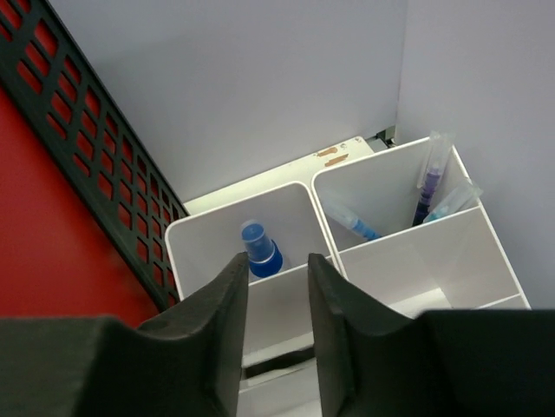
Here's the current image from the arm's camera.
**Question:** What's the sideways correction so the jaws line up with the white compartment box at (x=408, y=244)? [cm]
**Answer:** 8.2 right

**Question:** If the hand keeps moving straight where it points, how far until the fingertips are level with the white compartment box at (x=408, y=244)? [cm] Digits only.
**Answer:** 4.5

